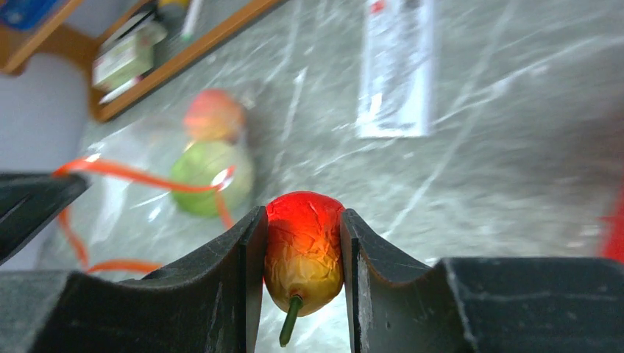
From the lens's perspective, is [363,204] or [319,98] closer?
[363,204]

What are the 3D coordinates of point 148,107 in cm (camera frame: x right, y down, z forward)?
(-30.3, -12.2, 56.7)

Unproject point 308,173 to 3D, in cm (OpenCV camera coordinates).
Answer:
(-1.1, -0.1, 39.3)

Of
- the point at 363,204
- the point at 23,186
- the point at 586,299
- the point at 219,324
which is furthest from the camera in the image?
the point at 363,204

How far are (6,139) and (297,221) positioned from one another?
0.71 meters

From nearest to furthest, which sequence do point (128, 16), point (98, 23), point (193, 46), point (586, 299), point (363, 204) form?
point (586, 299) → point (363, 204) → point (193, 46) → point (128, 16) → point (98, 23)

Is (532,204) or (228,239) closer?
(228,239)

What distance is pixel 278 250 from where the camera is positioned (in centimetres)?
13.1

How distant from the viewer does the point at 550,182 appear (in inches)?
10.94

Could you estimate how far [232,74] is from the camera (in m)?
0.48

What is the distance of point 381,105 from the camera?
0.36 metres

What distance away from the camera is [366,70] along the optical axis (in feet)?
1.23

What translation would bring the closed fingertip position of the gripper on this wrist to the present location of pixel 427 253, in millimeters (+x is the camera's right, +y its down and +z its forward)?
(115, 60, 168)

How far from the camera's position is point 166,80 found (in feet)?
1.79

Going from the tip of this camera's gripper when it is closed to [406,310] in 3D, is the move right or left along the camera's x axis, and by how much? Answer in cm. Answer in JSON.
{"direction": "right", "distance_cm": 2.0}

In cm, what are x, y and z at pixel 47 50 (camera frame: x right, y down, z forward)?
(-47.4, -21.8, 55.3)

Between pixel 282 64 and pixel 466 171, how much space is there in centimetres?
27.5

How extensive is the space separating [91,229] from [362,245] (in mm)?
680

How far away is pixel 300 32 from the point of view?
0.43 meters

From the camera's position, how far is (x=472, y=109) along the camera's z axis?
0.32 metres

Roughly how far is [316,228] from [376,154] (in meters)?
0.23

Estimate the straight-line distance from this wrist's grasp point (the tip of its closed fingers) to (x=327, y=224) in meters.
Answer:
0.01

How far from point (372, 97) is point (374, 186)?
10.2 centimetres

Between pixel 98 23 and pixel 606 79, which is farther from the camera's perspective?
pixel 98 23

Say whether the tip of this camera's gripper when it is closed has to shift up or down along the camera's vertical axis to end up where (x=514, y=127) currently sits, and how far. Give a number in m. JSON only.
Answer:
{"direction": "up", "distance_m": 0.063}

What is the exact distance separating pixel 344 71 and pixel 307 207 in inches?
11.20

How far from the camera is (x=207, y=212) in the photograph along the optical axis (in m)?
0.37
